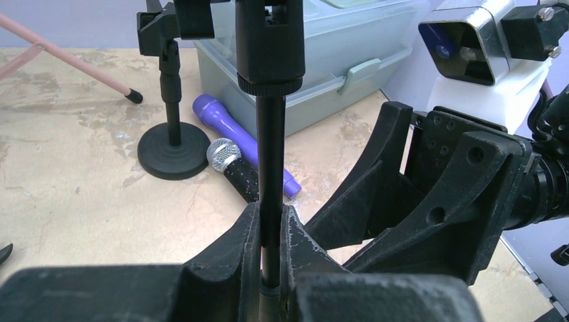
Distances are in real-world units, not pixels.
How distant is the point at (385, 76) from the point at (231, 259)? ~658 millimetres
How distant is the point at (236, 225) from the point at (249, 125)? ~374 millimetres
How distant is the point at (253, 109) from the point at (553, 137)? ~340 millimetres
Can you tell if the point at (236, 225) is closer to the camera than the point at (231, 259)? No
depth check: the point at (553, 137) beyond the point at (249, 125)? No
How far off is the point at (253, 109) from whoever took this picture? ~432 millimetres
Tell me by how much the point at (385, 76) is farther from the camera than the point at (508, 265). ~173 millimetres
